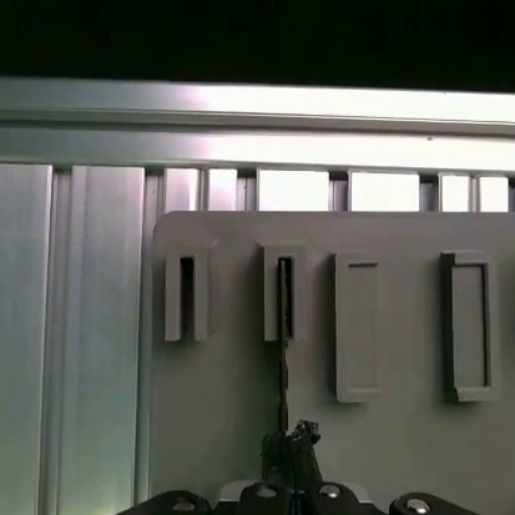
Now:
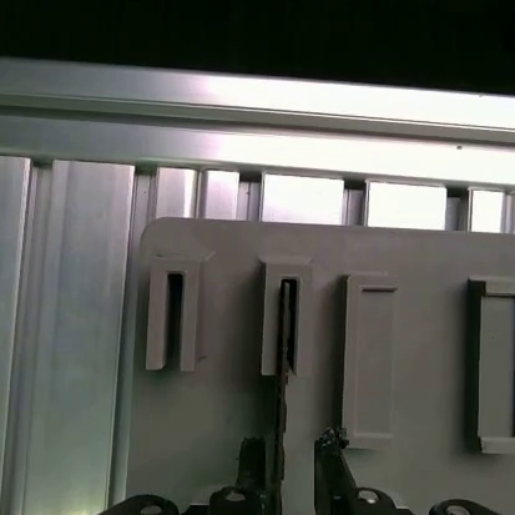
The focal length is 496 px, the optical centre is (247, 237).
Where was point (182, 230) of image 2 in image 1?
[190, 221]
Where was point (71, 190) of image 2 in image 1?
[90, 191]
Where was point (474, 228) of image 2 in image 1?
[445, 209]
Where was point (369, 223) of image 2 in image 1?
[353, 208]
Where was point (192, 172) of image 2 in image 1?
[195, 171]
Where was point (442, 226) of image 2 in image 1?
[417, 208]
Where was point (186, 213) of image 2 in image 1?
[191, 207]
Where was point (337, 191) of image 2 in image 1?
[323, 182]
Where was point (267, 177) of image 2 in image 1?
[261, 173]
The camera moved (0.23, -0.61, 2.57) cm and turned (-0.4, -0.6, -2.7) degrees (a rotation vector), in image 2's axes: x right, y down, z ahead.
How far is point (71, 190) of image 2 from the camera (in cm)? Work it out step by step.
Same point in image 1: (90, 191)
Lens distortion: small
Corrected for the turn = (90, 191) rotated by (0.4, 0.6, 2.7) degrees = (98, 180)
Disparity in x = 98 - 71 = 27 px
Pixels from centre = 98 - 247 = -149 px
Depth = (focal length * move right - pixels from centre * move ahead) / disparity = (496 * 0.23 - (-149) * 2.57) / 27 = (114.08 - (-382.93)) / 27 = 497.01 / 27 = 18.4 cm
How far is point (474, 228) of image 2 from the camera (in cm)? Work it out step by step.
Same point in image 1: (445, 209)
Lens distortion: small
Corrected for the turn = (445, 209) rotated by (0.4, 0.6, 2.7) degrees = (452, 215)
Disparity in x = 452 - 474 = -22 px
Pixels from centre = 452 - 247 = 205 px
Depth = (focal length * move right - pixels from centre * move ahead) / disparity = (496 * 0.23 - 205 * 2.57) / (-22) = (114.08 - 526.85) / (-22) = -412.77 / (-22) = 18.8 cm
